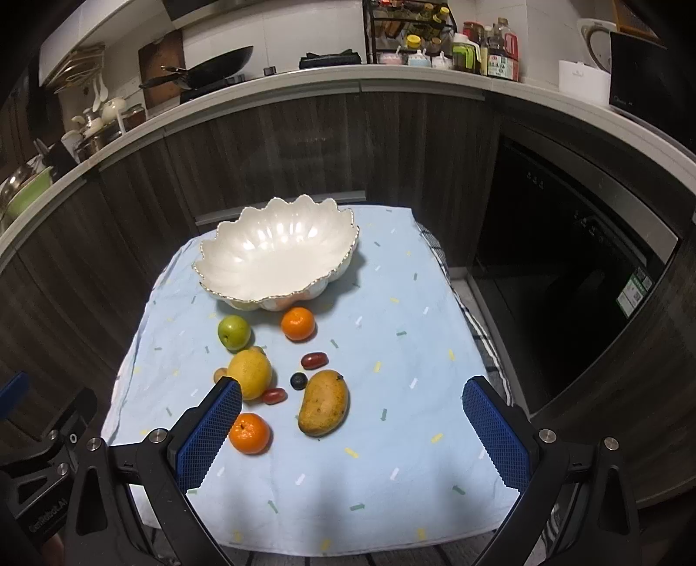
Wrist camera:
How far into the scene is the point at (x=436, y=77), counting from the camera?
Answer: 0.483 m.
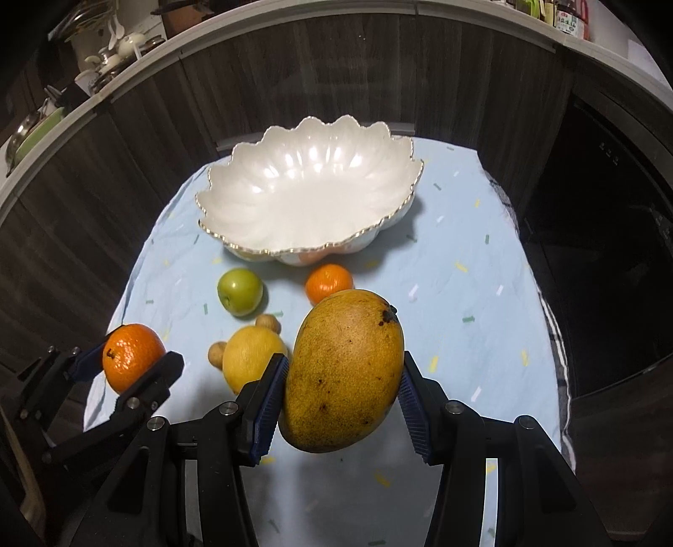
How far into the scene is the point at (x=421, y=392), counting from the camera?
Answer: 0.085 m.
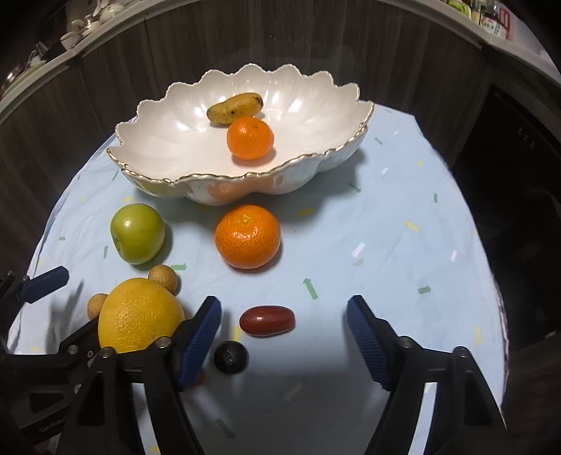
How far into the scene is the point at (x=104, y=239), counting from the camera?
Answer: 0.162 m.
